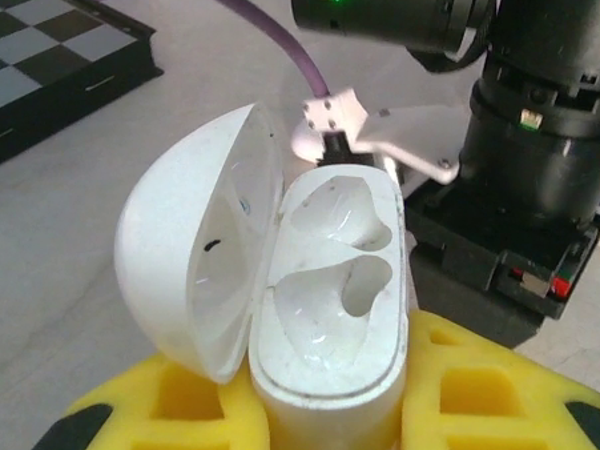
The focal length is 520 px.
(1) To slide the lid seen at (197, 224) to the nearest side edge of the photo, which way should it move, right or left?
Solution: Left
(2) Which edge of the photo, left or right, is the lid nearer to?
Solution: Left
